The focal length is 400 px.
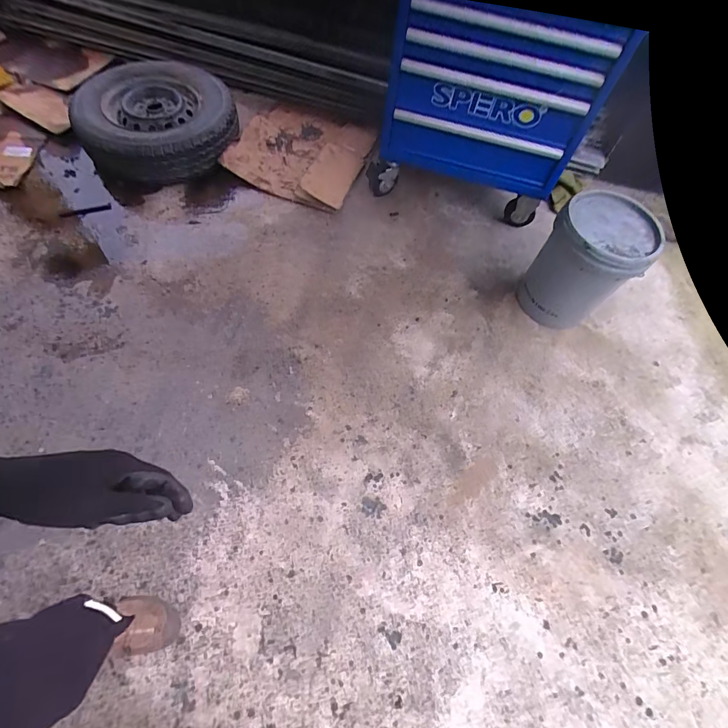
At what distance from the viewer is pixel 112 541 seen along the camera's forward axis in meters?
1.032

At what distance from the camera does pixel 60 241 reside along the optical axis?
4.692 feet

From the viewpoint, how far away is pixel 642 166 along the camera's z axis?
173.8 cm

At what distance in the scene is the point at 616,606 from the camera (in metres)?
1.053

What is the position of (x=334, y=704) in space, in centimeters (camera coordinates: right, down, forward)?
(-6.6, 77.8, 92.2)

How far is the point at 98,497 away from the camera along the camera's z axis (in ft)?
1.206

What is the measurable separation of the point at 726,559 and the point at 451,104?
5.148 feet

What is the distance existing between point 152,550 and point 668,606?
1.355 meters

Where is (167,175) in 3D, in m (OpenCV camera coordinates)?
(-0.753, -0.726, 1.548)

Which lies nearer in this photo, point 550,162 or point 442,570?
point 442,570

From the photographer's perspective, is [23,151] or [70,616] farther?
[23,151]

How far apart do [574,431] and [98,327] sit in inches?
60.88

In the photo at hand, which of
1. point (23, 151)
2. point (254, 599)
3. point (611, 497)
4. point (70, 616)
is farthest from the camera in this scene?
point (23, 151)

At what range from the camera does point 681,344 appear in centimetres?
143.0

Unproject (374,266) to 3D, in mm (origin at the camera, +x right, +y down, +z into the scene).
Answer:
(39, -363, 1493)

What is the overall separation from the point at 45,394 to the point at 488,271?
4.934 feet

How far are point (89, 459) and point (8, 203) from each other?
1.697 metres

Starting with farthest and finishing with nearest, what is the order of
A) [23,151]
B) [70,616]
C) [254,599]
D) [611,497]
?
[23,151] > [611,497] > [254,599] > [70,616]

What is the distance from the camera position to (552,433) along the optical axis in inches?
49.45

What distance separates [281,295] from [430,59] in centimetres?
84.0

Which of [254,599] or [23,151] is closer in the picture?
[254,599]

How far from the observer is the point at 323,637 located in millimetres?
975

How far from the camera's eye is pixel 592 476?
1.206 meters
